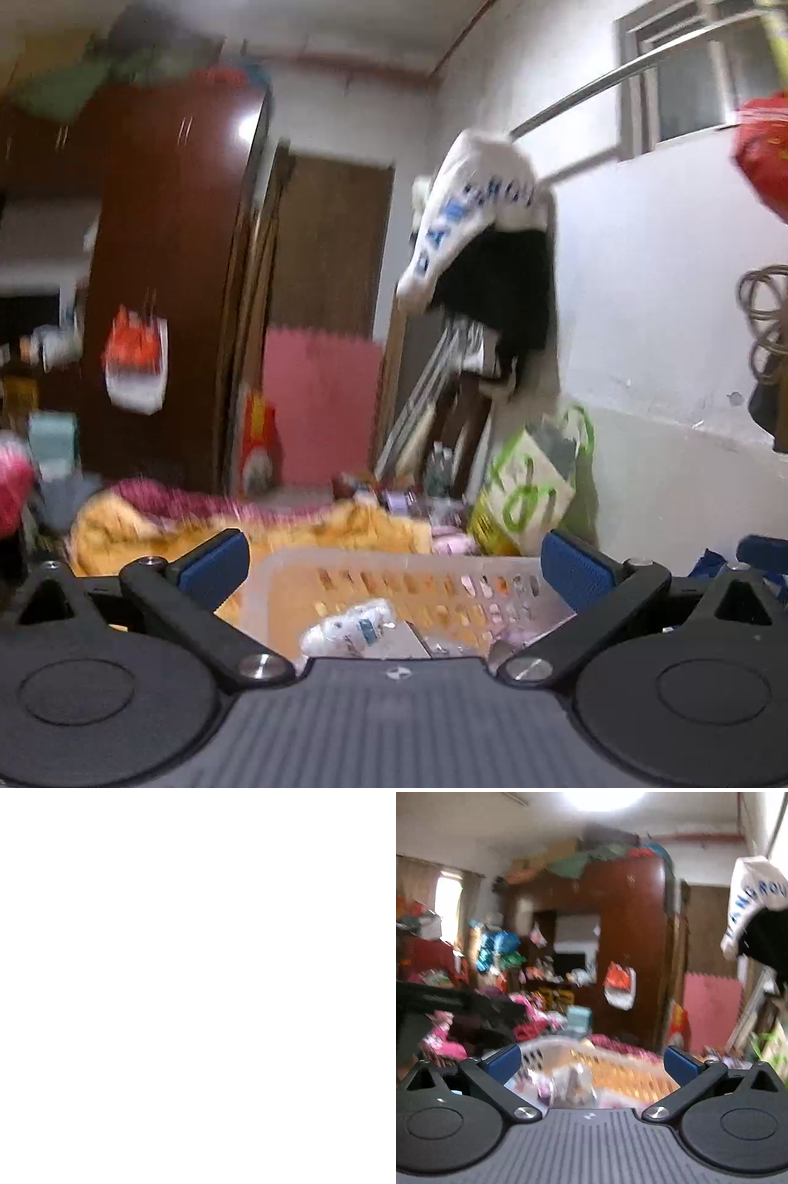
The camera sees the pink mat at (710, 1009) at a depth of 2.41 metres.
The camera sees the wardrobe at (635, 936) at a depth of 2.44 metres.
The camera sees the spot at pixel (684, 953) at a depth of 2.57 metres.
